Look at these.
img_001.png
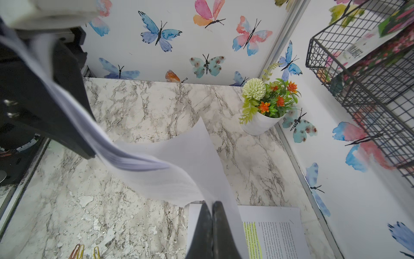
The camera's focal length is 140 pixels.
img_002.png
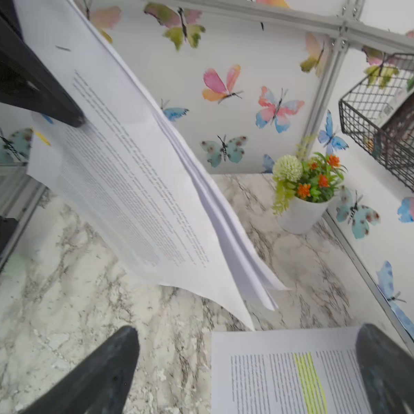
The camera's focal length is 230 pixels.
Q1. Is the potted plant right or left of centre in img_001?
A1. right

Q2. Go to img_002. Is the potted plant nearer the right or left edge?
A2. right

